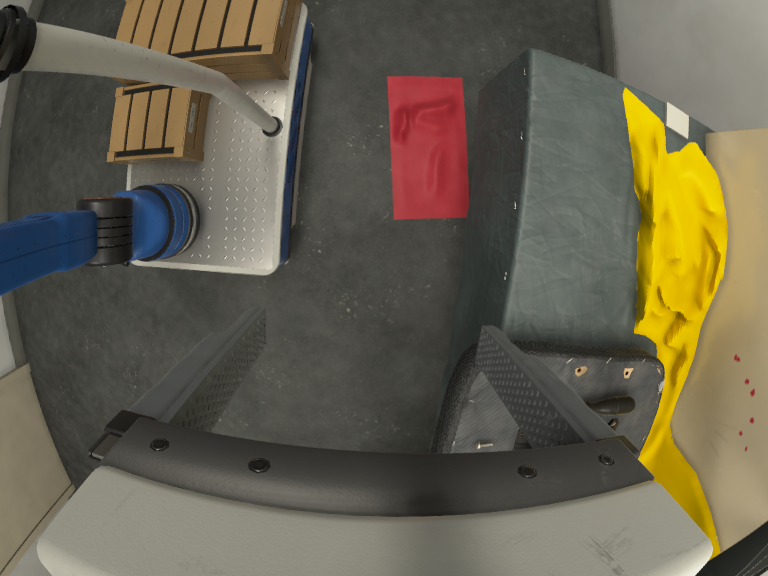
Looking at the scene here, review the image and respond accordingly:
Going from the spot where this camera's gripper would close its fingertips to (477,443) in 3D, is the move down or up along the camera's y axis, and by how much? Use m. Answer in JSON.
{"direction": "down", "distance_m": 0.212}

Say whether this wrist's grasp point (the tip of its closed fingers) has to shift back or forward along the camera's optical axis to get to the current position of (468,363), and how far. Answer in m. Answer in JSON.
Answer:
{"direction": "forward", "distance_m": 0.276}

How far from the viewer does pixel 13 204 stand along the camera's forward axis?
3.462 ft

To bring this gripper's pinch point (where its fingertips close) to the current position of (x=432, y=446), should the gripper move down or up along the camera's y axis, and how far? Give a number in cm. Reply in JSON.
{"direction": "down", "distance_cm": 23.0}

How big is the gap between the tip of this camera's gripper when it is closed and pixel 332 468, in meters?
0.140

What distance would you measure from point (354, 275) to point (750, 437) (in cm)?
122.1

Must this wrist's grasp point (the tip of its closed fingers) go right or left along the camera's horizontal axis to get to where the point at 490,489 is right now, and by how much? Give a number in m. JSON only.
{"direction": "right", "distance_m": 0.028}

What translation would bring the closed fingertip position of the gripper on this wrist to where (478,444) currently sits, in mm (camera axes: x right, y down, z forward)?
(152, 213, 289)

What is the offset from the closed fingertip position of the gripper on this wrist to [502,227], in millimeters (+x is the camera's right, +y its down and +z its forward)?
(199, -127, 340)

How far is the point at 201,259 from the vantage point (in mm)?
935

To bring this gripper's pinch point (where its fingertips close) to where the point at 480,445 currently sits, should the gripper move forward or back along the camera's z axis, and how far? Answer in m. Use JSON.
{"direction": "forward", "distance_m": 0.291}

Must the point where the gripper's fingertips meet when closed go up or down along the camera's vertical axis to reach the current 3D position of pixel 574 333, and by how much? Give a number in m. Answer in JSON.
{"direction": "down", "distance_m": 0.048}

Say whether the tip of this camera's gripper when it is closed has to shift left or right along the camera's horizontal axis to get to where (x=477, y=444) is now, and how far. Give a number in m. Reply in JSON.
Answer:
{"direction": "right", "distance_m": 0.151}

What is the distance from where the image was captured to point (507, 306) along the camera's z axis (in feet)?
1.697

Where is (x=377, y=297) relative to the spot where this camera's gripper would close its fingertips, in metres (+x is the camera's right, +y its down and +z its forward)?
(-0.017, 0.005, 1.061)

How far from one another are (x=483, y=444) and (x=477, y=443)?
0.45 inches

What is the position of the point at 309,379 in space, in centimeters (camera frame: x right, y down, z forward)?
(-29.3, 36.0, 133.2)

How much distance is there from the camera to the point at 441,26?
1039 mm

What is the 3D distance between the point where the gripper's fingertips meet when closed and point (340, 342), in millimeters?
1120

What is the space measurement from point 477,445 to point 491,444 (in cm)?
2.6
